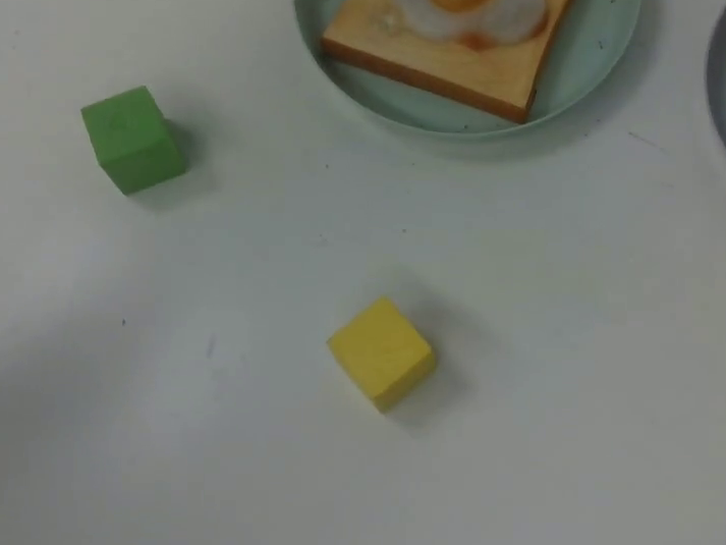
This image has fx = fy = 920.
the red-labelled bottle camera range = Not found
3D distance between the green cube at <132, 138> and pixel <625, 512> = 305 mm
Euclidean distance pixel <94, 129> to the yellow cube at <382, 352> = 188 mm
